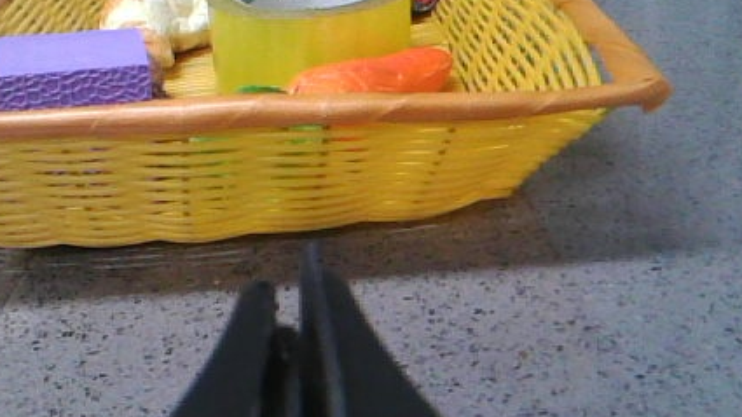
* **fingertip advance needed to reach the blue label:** can't see any blue label
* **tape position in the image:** column 311, row 27
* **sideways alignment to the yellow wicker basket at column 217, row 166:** 2.4 cm to the left
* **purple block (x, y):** column 67, row 70
